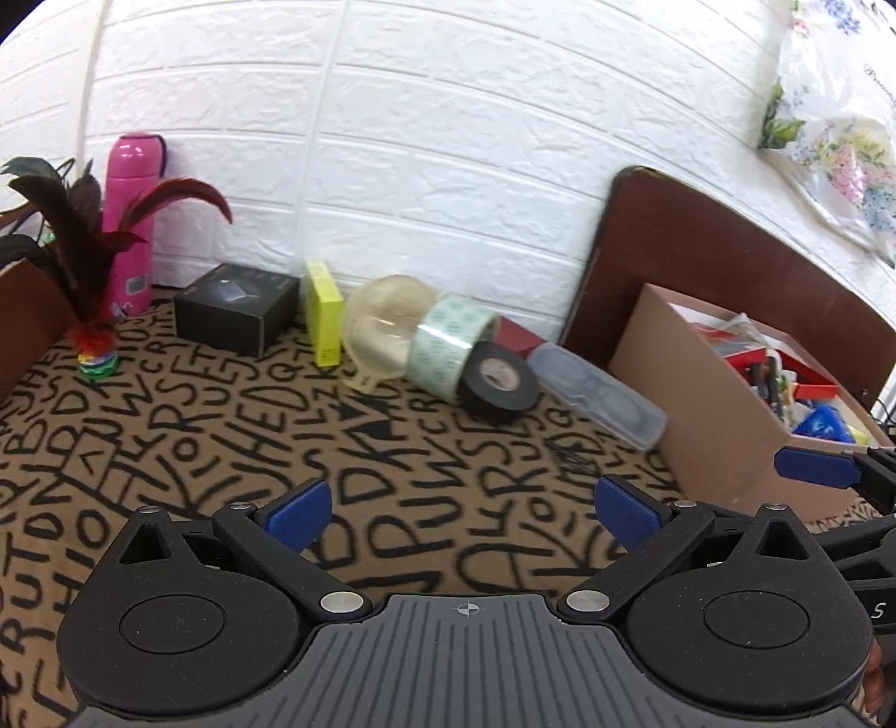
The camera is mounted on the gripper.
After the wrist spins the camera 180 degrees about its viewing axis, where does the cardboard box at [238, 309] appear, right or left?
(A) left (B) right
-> B
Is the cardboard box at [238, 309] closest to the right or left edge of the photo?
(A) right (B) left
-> B
